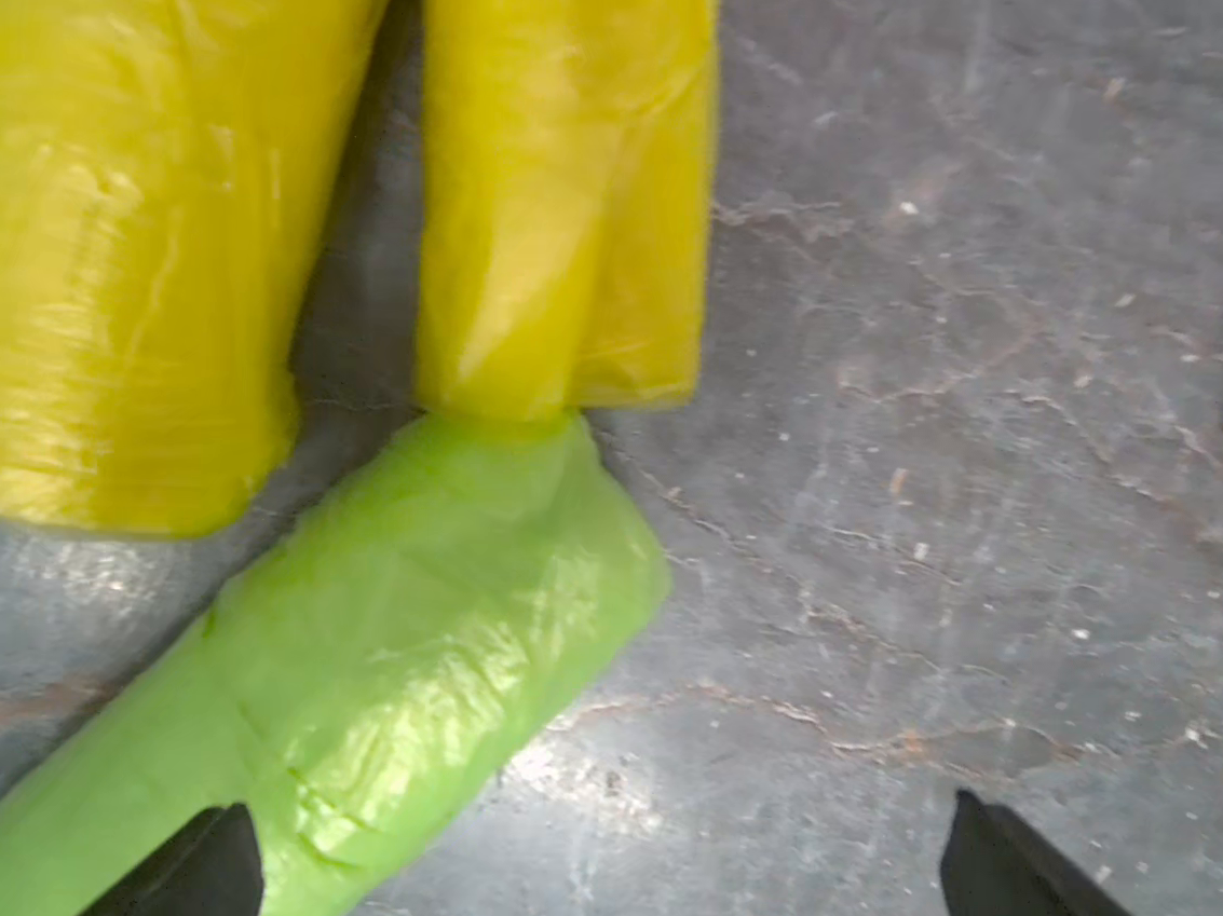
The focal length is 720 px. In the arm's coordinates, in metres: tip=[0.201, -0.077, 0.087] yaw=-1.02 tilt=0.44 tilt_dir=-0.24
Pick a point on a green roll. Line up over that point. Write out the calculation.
Green roll: at (390, 652)
Where the gripper would land: (530, 722)
Offset right in the image: about -0.022 m
Offset up in the image: about 0.017 m
Image right, in the arm's axes = (cos(yaw), sin(yaw)) = (cos(-1.02), sin(-1.02)) = (0.523, -0.852)
Image up, in the arm's axes = (-sin(yaw), cos(yaw)) = (0.852, 0.523)
Move = offset right * image right + offset up * image up = -0.022 * (0.523, -0.852) + 0.017 * (0.852, 0.523) = (0.003, 0.028) m
New position = tip + move = (0.201, -0.077) + (0.003, 0.028) = (0.204, -0.049) m
Distance to move = sqrt(0.003^2 + 0.028^2) = 0.028 m
Lined up to begin with (within 0.02 m)? 0.028 >= 0.02, so no
